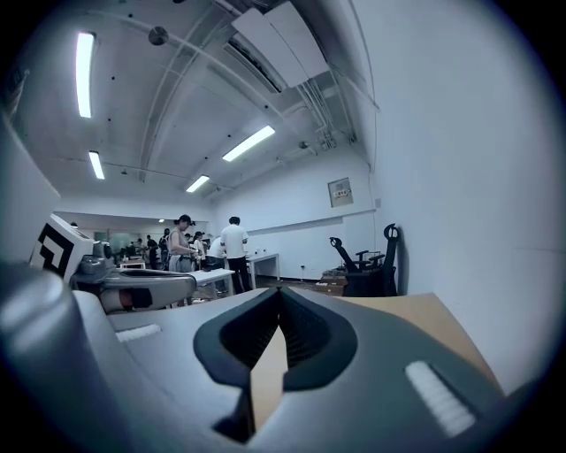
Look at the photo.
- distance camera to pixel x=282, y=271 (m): 3.40
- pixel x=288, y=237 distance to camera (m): 3.32
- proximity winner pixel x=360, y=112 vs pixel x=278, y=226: pixel x=360, y=112
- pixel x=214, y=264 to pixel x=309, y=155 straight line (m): 2.99
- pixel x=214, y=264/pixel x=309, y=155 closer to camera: pixel x=214, y=264
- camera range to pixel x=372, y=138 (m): 1.29
